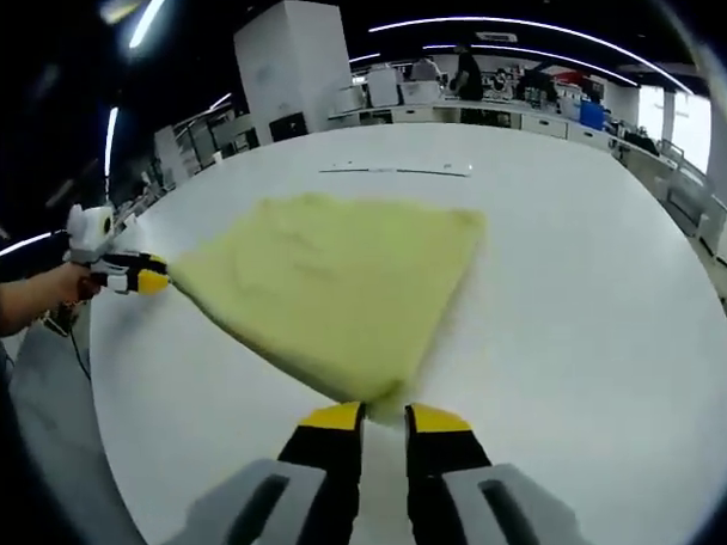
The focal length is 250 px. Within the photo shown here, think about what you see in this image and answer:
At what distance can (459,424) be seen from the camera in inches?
3.10

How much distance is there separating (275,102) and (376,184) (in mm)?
2903

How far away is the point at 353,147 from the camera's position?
59.7 centimetres

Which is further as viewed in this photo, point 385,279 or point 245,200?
point 245,200

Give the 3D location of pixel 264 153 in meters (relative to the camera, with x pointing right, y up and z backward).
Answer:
(-0.428, 0.514, -0.938)

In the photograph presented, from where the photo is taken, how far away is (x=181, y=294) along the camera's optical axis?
250mm

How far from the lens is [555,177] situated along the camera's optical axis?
12.15 inches

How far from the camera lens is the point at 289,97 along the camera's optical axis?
221.1 centimetres

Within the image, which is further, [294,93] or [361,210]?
[294,93]

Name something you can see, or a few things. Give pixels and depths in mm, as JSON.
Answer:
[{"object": "garment", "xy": [333, 279], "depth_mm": 201}, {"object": "white strip", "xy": [398, 170], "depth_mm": 394}]

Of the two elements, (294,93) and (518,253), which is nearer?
(518,253)

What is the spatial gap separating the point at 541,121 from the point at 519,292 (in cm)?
216.5

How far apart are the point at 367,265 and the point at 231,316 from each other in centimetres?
12.6

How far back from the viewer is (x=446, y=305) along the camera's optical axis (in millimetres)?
165

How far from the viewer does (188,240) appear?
39.1 cm

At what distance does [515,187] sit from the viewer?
291 millimetres

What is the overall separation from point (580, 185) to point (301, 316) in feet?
1.458

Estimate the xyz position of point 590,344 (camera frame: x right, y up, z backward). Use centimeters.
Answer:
(14.9, -4.6, -11.1)
